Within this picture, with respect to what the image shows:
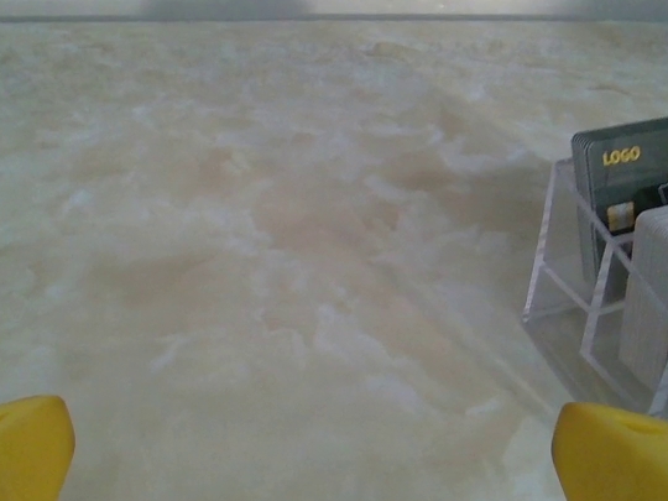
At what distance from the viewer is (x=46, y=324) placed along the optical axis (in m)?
0.186

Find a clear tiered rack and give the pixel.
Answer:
(564,281)

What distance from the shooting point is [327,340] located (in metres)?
0.191

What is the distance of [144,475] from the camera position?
152 millimetres

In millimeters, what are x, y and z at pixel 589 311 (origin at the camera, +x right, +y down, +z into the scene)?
(88, 21, 171)

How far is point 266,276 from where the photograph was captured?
211 mm

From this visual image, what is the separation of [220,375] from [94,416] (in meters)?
0.045

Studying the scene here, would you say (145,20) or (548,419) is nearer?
(548,419)

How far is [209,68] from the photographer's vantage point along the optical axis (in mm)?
334

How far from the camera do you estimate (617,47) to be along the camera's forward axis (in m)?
0.393

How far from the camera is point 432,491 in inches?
6.15

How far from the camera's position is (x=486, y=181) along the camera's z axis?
26.6cm

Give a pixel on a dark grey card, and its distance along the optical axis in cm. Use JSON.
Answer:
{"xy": [651, 176], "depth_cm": 17.1}

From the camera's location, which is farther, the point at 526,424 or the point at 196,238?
the point at 196,238

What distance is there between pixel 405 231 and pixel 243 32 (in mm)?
240

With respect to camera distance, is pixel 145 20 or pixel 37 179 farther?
pixel 145 20

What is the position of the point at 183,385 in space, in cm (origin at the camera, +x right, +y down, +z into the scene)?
(-5.5, 4.9, 17.4)

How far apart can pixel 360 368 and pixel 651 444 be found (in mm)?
116
